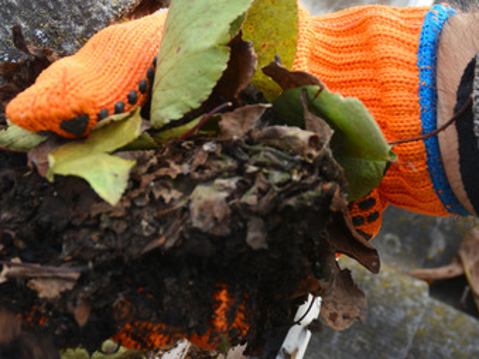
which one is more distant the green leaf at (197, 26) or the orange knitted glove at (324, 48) the orange knitted glove
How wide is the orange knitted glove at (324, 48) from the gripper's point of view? approx. 0.098 m
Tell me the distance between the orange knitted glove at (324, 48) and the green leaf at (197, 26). approx. 0.098 m
